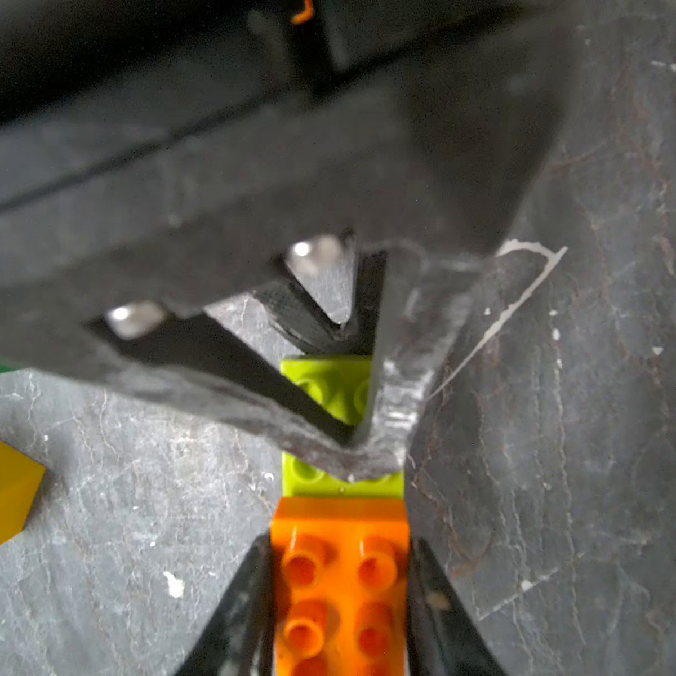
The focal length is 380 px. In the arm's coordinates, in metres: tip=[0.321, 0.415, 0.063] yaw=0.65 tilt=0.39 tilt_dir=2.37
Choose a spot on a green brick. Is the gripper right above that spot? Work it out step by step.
Green brick: at (308, 482)
Going straight down, the gripper lands at: (349, 555)
Gap right in the picture ≈ -0.010 m
Gap up in the picture ≈ 0.019 m
Picture right, in the arm's axes = (cos(yaw), sin(yaw)) = (cos(0.65), sin(0.65)) = (0.796, 0.605)
Picture up, in the arm's axes = (-sin(yaw), cos(yaw)) = (-0.605, 0.796)
Move = gap right × picture right + gap up × picture up = -0.010 × (0.796, 0.605) + 0.019 × (-0.605, 0.796) = (-0.019, 0.009) m
Target = tip + move = (0.321, 0.415) + (-0.019, 0.009) = (0.302, 0.424) m
Length of the move = √((-0.019)² + 0.009²) = 0.021 m
Lined up (within 0.02 m)? 0.021 ≥ 0.02, so no
